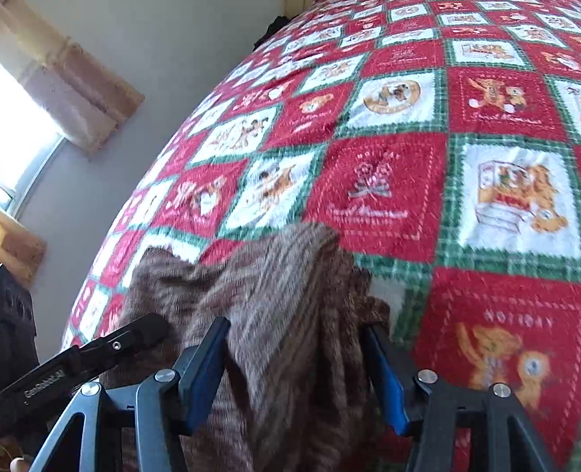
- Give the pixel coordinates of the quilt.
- (489, 161)
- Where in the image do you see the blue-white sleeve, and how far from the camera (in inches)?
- I can't answer that: there isn't a blue-white sleeve in the photo.
